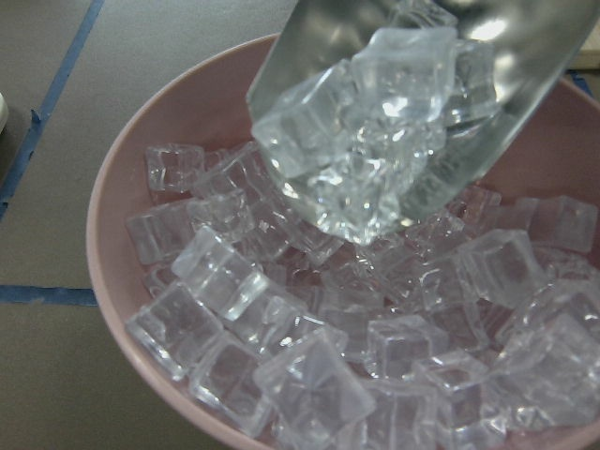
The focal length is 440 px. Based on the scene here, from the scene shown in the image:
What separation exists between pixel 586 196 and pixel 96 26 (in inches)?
14.81

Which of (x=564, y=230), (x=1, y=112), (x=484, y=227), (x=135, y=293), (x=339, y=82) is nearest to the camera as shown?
(x=339, y=82)

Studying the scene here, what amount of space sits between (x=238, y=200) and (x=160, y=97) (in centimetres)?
5.5

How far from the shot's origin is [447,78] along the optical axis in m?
0.128

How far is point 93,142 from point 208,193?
143 mm

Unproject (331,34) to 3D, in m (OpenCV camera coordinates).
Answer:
(0.012, -0.077, 0.175)

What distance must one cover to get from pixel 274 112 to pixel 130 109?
21.4cm

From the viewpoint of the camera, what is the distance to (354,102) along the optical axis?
0.131 metres

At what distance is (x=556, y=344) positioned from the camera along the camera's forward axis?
0.148 metres

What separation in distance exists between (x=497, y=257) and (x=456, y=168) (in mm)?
60

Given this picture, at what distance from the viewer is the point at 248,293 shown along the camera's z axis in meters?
0.161

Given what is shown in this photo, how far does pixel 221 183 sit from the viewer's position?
201mm

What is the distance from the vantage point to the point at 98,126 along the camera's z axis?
30.3 cm

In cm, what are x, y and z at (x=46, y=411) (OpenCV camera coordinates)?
(-12.1, 8.7, 20.6)

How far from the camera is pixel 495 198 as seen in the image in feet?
0.727

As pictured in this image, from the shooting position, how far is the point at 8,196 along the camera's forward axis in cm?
27.0

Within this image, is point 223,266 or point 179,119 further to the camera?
point 179,119

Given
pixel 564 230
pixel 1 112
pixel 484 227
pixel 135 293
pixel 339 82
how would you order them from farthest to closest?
pixel 1 112, pixel 484 227, pixel 564 230, pixel 135 293, pixel 339 82

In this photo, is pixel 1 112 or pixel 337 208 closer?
pixel 337 208

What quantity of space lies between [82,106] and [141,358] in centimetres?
24.9

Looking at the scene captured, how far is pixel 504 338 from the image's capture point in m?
0.169

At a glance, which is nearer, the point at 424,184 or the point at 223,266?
the point at 424,184

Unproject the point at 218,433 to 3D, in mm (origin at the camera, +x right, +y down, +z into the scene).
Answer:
(-22, 56, 118)
